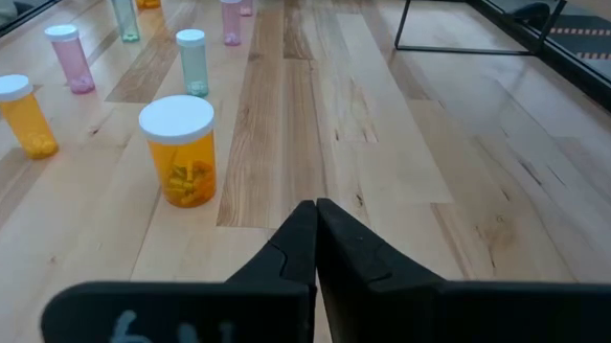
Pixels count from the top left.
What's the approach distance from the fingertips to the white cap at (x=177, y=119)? It's 103 mm.
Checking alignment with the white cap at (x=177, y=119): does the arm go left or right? Left, judging by the image.
